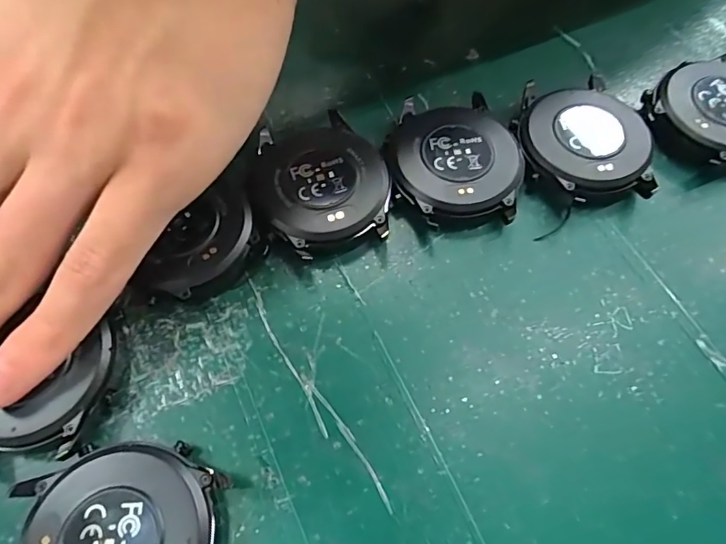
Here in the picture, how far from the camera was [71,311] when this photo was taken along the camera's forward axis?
12.3 cm

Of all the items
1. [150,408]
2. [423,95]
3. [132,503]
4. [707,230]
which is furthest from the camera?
[423,95]

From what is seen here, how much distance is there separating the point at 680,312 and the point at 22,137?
0.185 meters

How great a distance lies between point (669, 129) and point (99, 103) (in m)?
0.177

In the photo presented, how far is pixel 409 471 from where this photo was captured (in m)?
0.129

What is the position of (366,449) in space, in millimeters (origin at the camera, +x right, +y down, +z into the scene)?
(1, 48, 132)

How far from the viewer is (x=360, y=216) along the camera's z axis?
153mm

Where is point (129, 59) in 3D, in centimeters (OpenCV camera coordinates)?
(-5.4, -4.9, 11.2)

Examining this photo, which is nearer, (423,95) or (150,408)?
(150,408)

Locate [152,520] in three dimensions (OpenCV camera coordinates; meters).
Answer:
(-0.050, 0.059, 0.115)

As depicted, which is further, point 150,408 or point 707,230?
point 707,230

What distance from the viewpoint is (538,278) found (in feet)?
0.508

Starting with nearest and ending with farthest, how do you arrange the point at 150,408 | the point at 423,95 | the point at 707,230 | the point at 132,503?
the point at 132,503, the point at 150,408, the point at 707,230, the point at 423,95

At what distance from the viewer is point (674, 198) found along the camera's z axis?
0.167 metres

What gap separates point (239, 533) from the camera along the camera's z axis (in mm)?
123

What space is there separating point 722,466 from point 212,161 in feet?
0.511

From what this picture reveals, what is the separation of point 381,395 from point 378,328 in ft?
0.066

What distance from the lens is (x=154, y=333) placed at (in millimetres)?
146

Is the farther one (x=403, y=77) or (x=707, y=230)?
(x=403, y=77)

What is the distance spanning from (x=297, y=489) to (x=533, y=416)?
6.7 cm

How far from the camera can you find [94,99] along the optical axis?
0.114m

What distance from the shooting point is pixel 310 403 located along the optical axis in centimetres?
13.7

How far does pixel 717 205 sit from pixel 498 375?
0.096m
